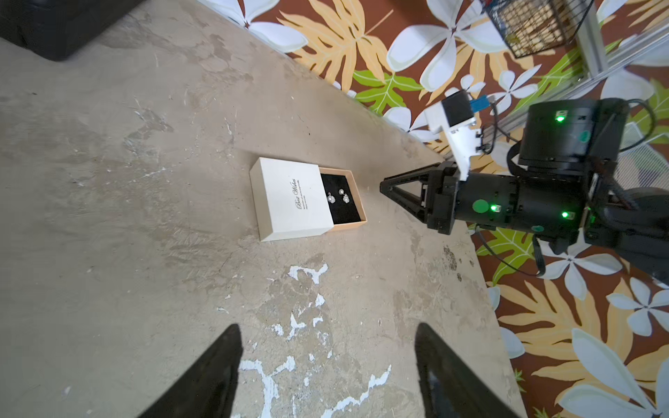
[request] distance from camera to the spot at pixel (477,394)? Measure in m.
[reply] 0.062 m
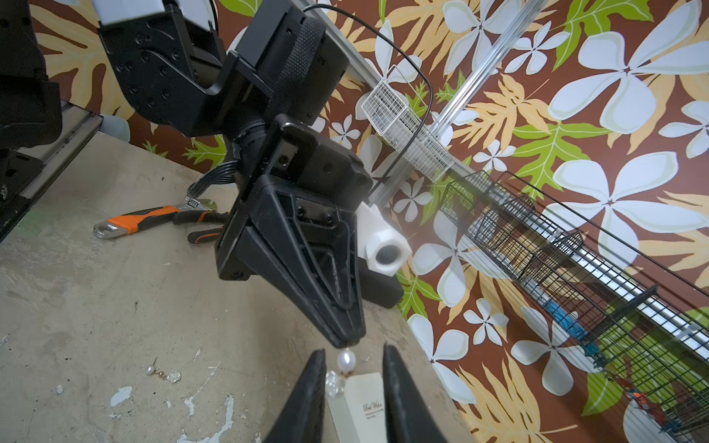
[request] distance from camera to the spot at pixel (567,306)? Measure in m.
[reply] 0.482 m
